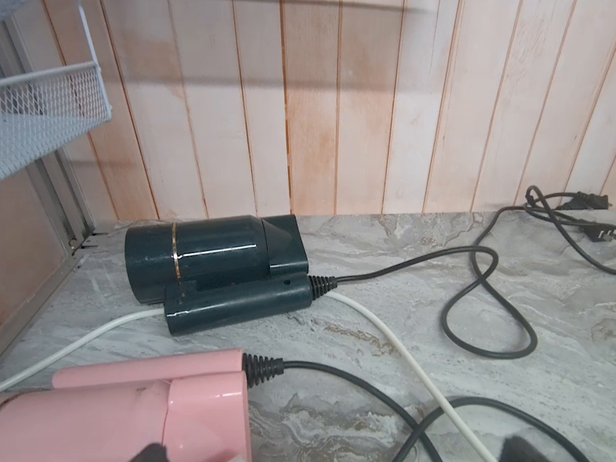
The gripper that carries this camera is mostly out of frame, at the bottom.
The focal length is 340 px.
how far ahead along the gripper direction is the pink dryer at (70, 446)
4.0 cm

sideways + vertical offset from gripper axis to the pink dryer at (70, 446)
left 12.1 cm / down 5.2 cm

